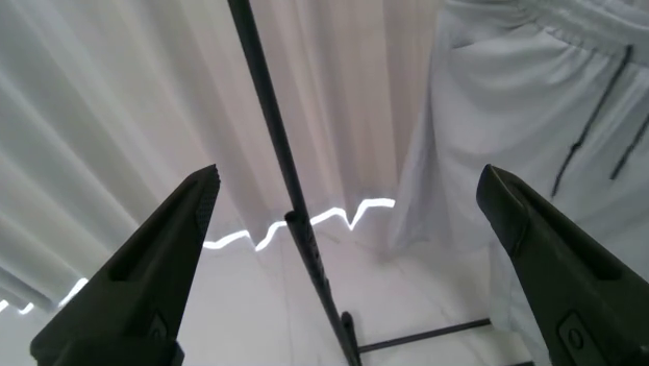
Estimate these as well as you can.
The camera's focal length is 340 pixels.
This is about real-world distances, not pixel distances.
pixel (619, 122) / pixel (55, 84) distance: 123.9 cm.
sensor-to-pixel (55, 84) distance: 93.2 cm.
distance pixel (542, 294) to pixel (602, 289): 2.4 cm.
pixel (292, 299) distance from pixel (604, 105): 110.1 cm.
